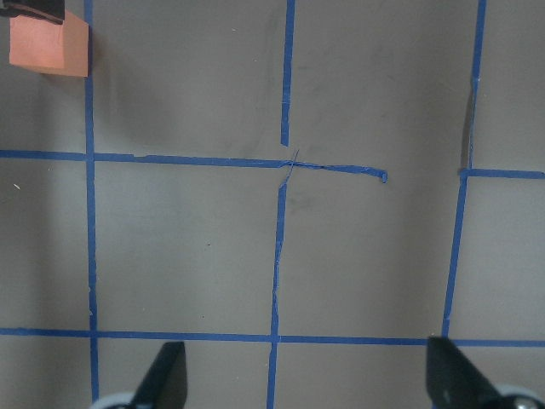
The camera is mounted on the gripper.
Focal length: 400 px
TCP approach offset of the orange block: 0.281 metres
lateral and vertical TCP move to the orange block: Left by 0.259 metres / up by 0.200 metres
